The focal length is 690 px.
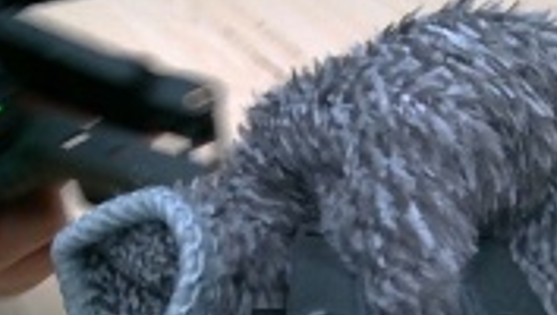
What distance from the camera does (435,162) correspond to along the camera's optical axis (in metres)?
0.086

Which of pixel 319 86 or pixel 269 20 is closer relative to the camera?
pixel 319 86

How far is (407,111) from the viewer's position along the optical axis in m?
0.089

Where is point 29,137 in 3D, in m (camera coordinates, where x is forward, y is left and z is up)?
(0.161, 0.056, 0.004)

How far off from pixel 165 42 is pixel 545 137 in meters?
0.414

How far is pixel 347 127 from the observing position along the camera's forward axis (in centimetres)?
9.0

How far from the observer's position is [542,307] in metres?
0.075

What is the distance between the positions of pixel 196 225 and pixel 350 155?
22mm

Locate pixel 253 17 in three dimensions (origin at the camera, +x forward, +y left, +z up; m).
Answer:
(0.509, 0.017, 0.100)

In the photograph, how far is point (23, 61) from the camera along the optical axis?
16.7 cm

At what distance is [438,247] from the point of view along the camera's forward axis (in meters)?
0.081

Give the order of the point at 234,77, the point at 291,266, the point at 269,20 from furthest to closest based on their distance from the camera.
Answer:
1. the point at 269,20
2. the point at 234,77
3. the point at 291,266

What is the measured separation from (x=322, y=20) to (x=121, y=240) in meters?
0.421

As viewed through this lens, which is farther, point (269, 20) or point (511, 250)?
point (269, 20)

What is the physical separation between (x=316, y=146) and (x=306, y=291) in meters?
0.022

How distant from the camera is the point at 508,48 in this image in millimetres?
95

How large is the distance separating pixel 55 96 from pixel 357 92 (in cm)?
10.1

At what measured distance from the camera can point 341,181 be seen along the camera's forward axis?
0.088 meters

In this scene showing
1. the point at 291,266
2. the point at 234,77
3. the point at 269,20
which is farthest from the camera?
the point at 269,20

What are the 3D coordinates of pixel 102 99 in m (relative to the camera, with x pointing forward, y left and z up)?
(0.169, 0.042, 0.014)

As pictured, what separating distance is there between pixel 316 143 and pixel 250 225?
0.046 feet

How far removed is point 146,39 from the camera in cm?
48.7
